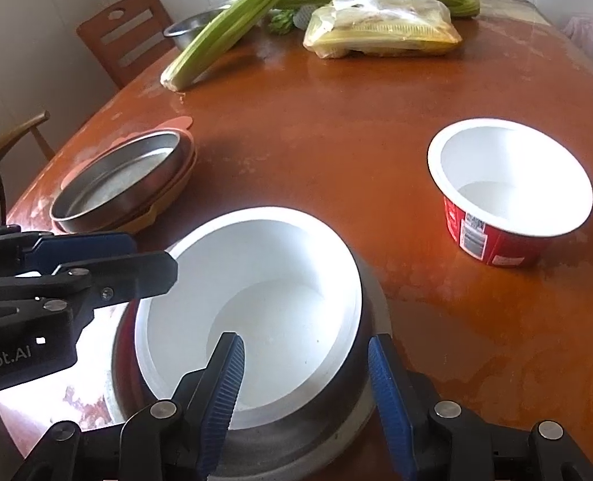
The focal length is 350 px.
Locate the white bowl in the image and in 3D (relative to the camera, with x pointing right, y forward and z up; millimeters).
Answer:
(253, 300), at (-24, 192, -33)

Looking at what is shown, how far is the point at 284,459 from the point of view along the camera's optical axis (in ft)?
0.380

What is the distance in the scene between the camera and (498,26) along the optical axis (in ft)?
1.608

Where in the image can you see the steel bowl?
[293,454]

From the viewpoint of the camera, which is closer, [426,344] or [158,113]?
[426,344]

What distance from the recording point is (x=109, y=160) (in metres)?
0.327

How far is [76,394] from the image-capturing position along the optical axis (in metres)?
0.192

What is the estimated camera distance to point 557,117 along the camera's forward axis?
29.0 cm

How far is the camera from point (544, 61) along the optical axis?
382mm

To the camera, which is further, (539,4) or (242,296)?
(539,4)

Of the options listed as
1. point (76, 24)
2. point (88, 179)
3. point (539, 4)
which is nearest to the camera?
point (88, 179)

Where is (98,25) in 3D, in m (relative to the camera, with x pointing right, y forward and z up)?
(-0.669, 0.882, 0.725)

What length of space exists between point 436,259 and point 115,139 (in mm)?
419

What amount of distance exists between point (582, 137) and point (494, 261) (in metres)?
0.223

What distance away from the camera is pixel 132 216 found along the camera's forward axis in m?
0.244

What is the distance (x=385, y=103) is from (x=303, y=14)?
315mm

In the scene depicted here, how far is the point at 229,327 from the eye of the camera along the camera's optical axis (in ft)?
0.612

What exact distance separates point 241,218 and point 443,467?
0.476 ft

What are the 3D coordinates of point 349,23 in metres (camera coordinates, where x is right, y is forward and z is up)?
(0.065, 0.390, 0.282)
